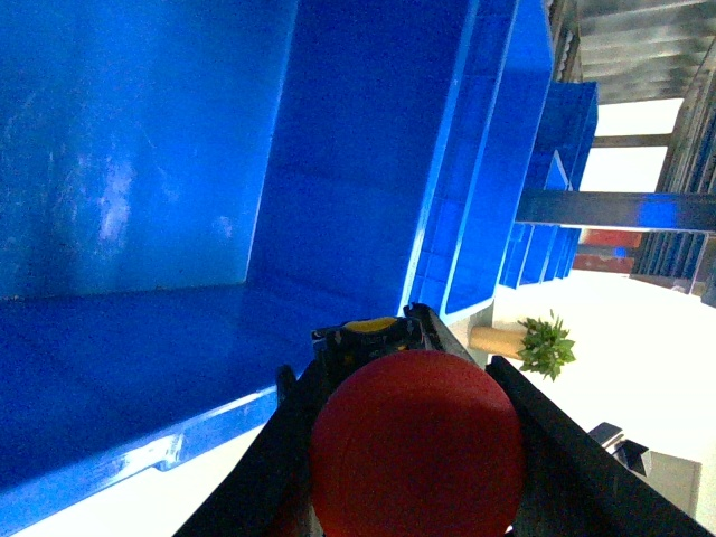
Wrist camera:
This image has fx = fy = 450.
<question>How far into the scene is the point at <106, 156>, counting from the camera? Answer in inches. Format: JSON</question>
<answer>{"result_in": 11.9}</answer>
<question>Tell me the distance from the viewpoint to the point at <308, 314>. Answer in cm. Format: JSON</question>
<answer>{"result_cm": 39.4}</answer>
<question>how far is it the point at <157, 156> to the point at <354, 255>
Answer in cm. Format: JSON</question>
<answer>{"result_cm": 17.8}</answer>
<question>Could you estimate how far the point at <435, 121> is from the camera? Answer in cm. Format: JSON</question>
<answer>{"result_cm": 36.7}</answer>
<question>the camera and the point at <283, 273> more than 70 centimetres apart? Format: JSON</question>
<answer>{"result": false}</answer>
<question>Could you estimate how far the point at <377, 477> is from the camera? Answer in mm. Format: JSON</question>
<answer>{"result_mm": 68}</answer>
